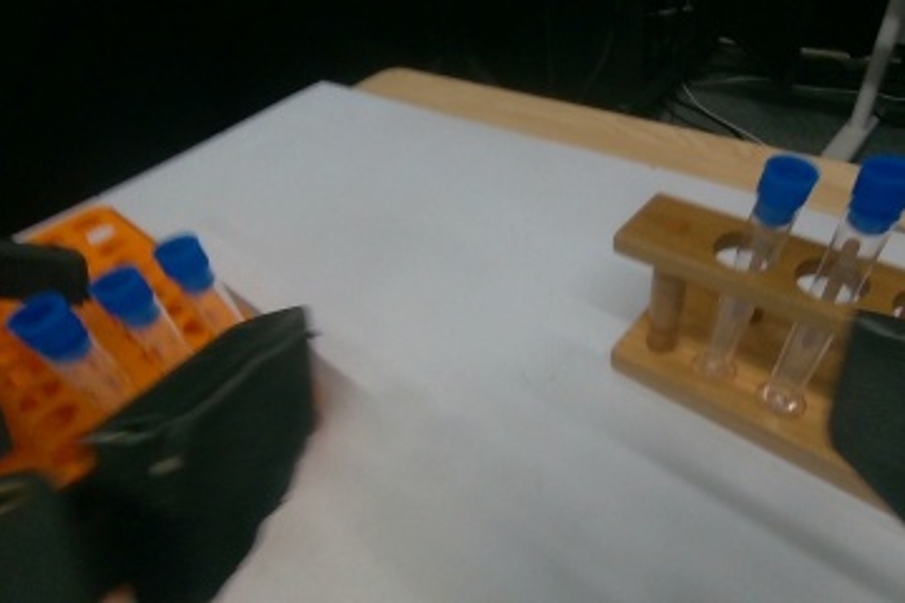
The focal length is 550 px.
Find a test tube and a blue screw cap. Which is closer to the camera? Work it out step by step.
Test tube: pixel (891, 174), depth ≈ 15.5 cm
Blue screw cap: pixel (179, 257), depth ≈ 19.5 cm
Depths: 15.5 < 19.5
Answer: test tube
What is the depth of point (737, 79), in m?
1.865
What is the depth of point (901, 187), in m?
0.153
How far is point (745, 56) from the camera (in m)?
1.959
